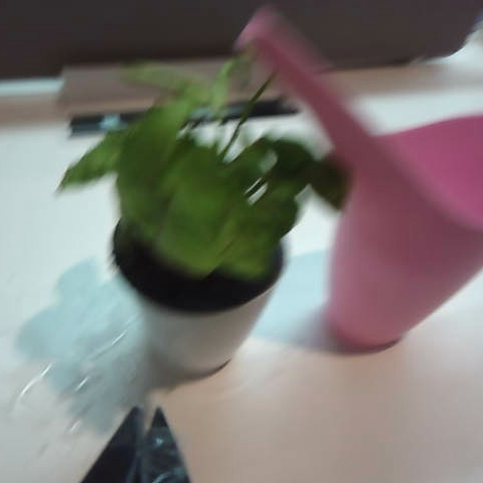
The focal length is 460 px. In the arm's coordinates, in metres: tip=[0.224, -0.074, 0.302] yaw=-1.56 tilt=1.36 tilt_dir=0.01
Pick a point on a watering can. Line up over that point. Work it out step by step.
Watering can: pixel (426, 231)
Spot straight below the gripper: below the picture
Error right in the picture ≈ 0.165 m
Error up in the picture ≈ 0.191 m
Picture right, in the arm's axes = (cos(yaw), sin(yaw)) = (cos(-1.56), sin(-1.56)) = (0.011, -1.000)
Picture up, in the arm's axes = (-sin(yaw), cos(yaw)) = (1.000, 0.011)
Move = error right * picture right + error up * picture up = 0.165 * (0.011, -1.000) + 0.191 * (1.000, 0.011) = (0.193, -0.163) m
Target = tip + move = (0.224, -0.074) + (0.193, -0.163) = (0.417, -0.237) m
Length of the move = sqrt(0.193^2 + (-0.163)^2) = 0.253 m
Lined up to begin with (within 0.02 m)? 0.253 >= 0.02, so no
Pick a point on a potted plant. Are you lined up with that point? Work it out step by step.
Potted plant: pixel (199, 313)
Spot straight below the gripper: below the picture
Error right in the picture ≈ 0.019 m
Error up in the picture ≈ 0.162 m
Picture right, in the arm's axes = (cos(yaw), sin(yaw)) = (cos(-1.56), sin(-1.56)) = (0.011, -1.000)
Picture up, in the arm's axes = (-sin(yaw), cos(yaw)) = (1.000, 0.011)
Move = error right * picture right + error up * picture up = 0.019 * (0.011, -1.000) + 0.162 * (1.000, 0.011) = (0.162, -0.017) m
Target = tip + move = (0.224, -0.074) + (0.162, -0.017) = (0.386, -0.091) m
Length of the move = sqrt(0.162^2 + (-0.017)^2) = 0.163 m
Lined up (within 0.02 m)? 0.163 >= 0.02, so no
